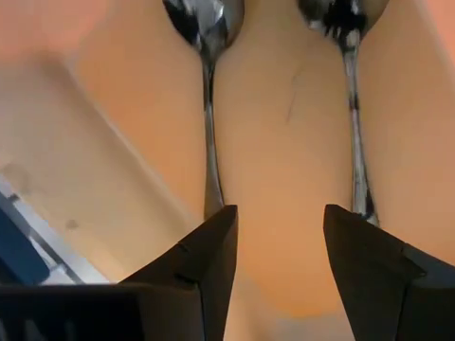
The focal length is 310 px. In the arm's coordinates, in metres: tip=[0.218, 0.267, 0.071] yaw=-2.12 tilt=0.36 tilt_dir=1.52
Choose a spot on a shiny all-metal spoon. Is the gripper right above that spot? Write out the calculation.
Shiny all-metal spoon: pixel (207, 19)
Where the gripper would land: (316, 152)
Error right in the image ≈ -0.055 m
Error up in the image ≈ 0.060 m
Image right, in the arm's axes = (cos(yaw), sin(yaw)) = (cos(-2.12), sin(-2.12)) = (-0.522, -0.853)
Image up, in the arm's axes = (-sin(yaw), cos(yaw)) = (0.853, -0.522)
Move = error right × image right + error up × image up = -0.055 × (-0.522, -0.853) + 0.060 × (0.853, -0.522) = (0.080, 0.016) m
Goal = tip + move = (0.218, 0.267) + (0.080, 0.016) = (0.298, 0.283) m
Distance to move = √(0.080² + 0.016²) = 0.082 m
Lined up (within 0.02 m)? 0.082 ≥ 0.02, so no
